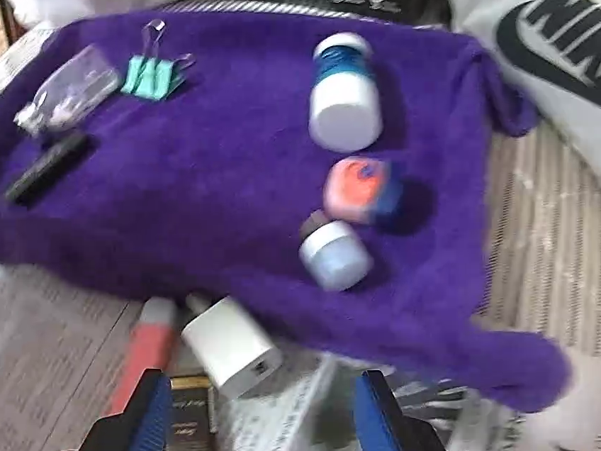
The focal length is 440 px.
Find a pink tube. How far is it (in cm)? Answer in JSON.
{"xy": [147, 347], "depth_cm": 18.0}
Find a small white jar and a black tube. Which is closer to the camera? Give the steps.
Small white jar: at (333, 250), depth ≈ 17.6 cm
Black tube: at (47, 166), depth ≈ 24.6 cm
Depths: 17.6 < 24.6
Closer: small white jar
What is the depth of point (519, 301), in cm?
17.9
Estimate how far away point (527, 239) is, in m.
0.196
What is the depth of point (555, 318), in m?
0.172
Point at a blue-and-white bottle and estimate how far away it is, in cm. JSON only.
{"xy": [345, 92], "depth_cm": 20.7}
